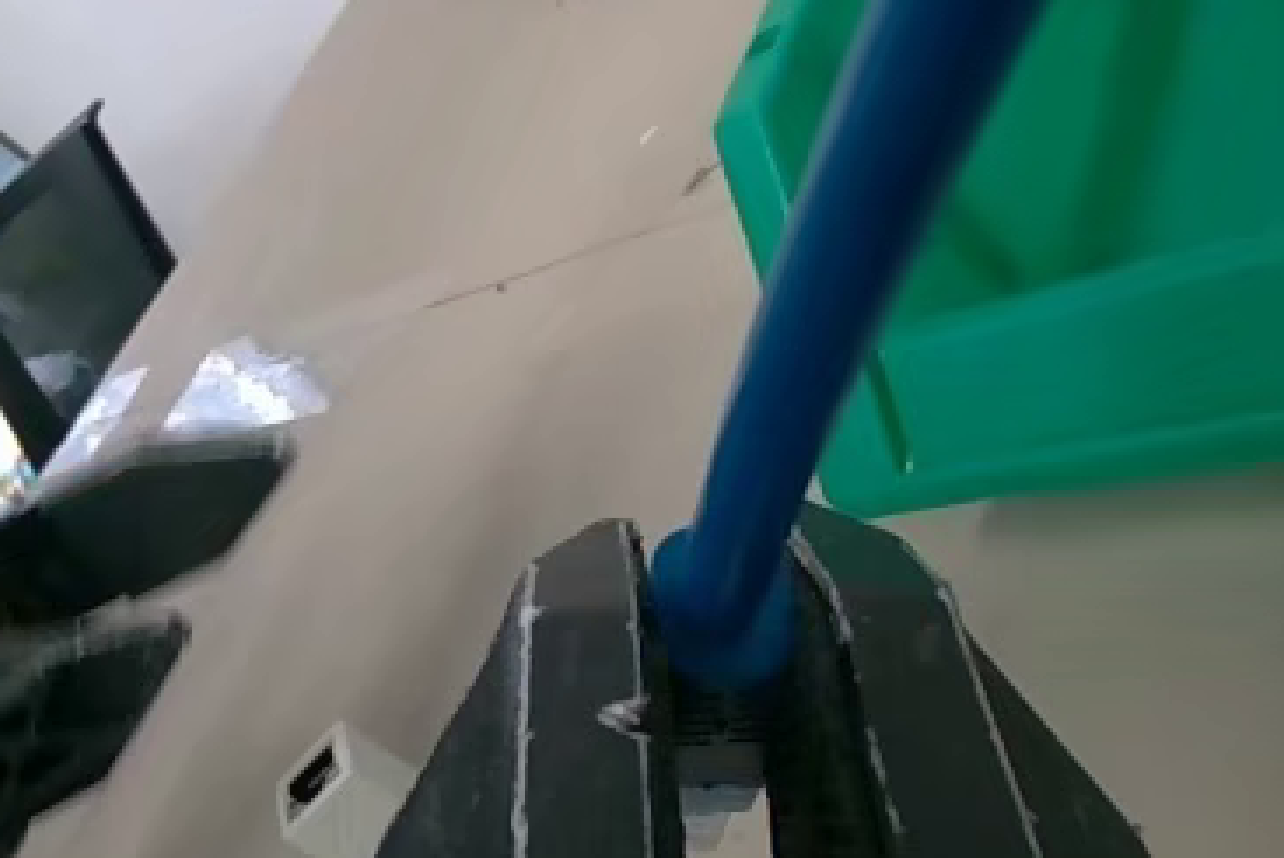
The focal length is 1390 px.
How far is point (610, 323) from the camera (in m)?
0.359
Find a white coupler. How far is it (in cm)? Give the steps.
Position in the image: (330, 793)
Edge pixels: (309, 857), (371, 744)
Apparent size = √((371 - 309)² + (857 - 744)²) = 129 px
Real size ≈ 2.6 cm
Depth = focal length · real size / apparent size = 1390 · 2.6 / 129 = 28.0 cm
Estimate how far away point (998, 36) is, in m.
0.054
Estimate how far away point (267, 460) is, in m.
0.242
